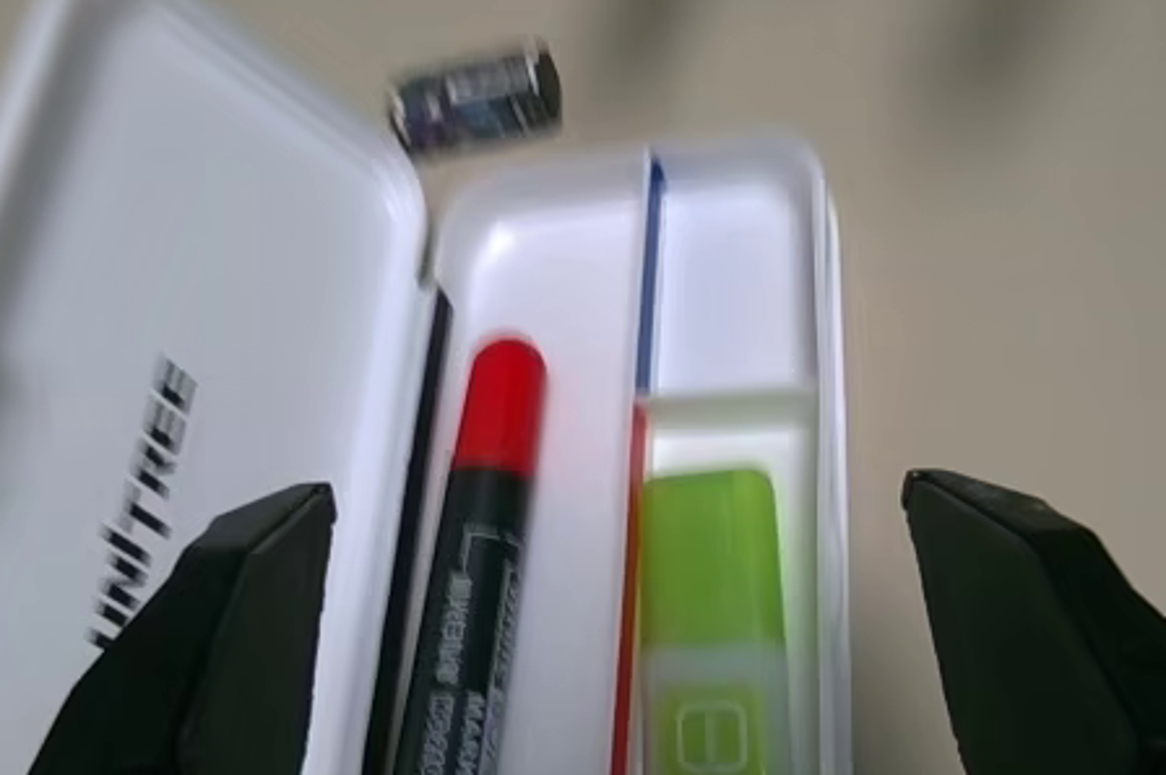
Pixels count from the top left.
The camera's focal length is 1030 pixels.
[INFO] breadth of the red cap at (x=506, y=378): 1.5 cm
